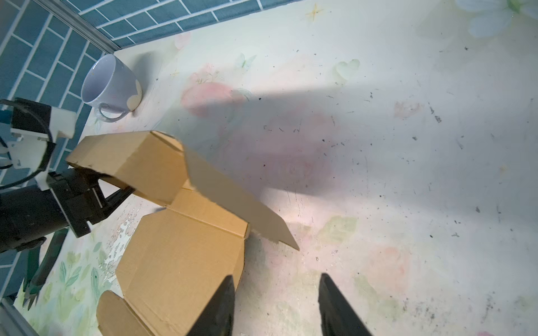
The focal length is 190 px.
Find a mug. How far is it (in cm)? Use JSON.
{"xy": [111, 90], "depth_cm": 40.5}
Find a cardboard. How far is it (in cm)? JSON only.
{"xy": [185, 247], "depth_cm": 27.2}
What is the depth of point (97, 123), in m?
0.537
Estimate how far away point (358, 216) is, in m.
0.233
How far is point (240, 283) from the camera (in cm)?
26.6
